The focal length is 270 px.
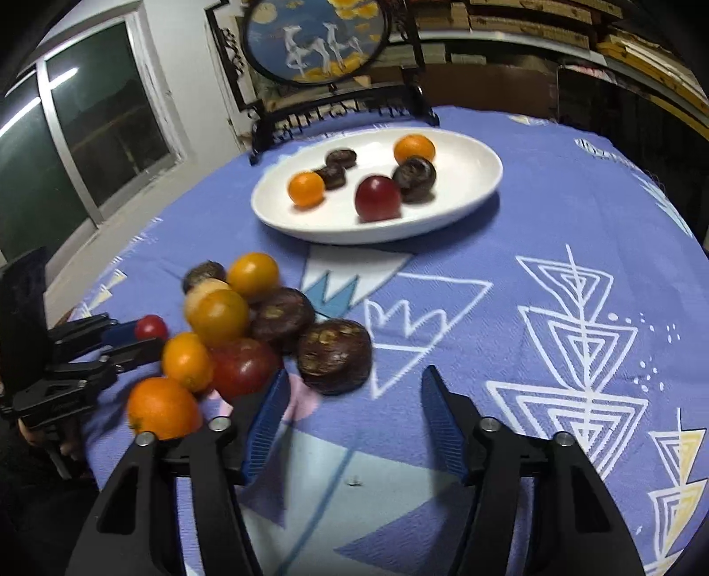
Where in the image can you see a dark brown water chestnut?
(335, 357)

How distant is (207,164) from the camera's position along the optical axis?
1.163 metres

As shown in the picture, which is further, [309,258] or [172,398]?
[309,258]

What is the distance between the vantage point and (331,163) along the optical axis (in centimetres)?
30.3

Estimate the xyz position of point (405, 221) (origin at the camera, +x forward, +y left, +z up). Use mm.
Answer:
(166, -31, 51)

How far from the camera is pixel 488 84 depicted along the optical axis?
2.516 feet

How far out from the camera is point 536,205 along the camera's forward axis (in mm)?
210

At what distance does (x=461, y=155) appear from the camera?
26.6 centimetres

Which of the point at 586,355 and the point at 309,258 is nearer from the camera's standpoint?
the point at 586,355

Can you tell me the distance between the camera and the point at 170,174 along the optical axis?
101.3 cm

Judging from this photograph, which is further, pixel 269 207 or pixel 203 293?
pixel 269 207

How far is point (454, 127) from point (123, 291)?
60.8cm

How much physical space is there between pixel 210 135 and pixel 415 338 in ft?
5.095

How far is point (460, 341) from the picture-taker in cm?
14.0

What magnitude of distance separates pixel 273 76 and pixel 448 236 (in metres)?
0.521

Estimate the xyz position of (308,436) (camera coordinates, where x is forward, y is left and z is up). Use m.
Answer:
(0.120, 0.023, -0.065)

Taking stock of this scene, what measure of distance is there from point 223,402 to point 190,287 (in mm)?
108

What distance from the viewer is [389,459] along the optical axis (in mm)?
106
